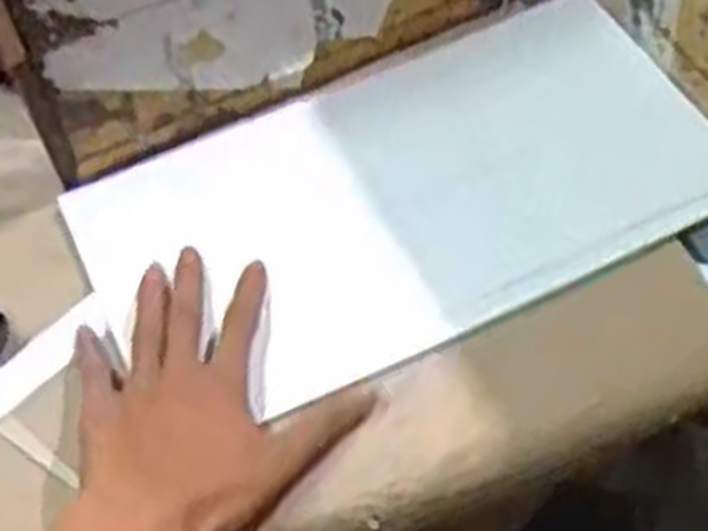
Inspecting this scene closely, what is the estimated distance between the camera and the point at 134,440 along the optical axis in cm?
59.0

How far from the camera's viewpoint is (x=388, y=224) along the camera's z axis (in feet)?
2.310

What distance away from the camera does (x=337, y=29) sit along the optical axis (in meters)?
0.739

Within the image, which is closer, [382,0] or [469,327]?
[469,327]

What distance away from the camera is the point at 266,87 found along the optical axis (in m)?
0.743

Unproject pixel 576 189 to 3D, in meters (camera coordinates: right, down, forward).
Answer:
(0.125, -0.043, 0.703)

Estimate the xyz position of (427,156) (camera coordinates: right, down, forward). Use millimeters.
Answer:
(43, -64, 733)

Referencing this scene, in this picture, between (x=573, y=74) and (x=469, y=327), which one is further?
(x=573, y=74)

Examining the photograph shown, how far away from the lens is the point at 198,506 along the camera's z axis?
559 mm

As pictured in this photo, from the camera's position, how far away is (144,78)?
2.299ft

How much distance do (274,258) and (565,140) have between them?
183mm

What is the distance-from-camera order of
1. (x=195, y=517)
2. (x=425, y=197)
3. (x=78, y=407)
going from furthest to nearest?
(x=425, y=197), (x=78, y=407), (x=195, y=517)

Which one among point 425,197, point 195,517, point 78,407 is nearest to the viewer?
point 195,517

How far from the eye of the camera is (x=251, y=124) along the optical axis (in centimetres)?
74.8

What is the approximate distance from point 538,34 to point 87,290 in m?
0.315

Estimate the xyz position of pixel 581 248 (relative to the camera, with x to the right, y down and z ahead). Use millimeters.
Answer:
(124, -9, 683)

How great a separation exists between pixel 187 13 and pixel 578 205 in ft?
0.789

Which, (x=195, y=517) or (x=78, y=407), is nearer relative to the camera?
(x=195, y=517)

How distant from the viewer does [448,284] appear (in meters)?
0.678

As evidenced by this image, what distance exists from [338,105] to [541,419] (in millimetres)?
238

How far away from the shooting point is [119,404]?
24.35 inches

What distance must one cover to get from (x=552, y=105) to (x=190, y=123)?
0.214m

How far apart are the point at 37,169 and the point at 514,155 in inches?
10.98
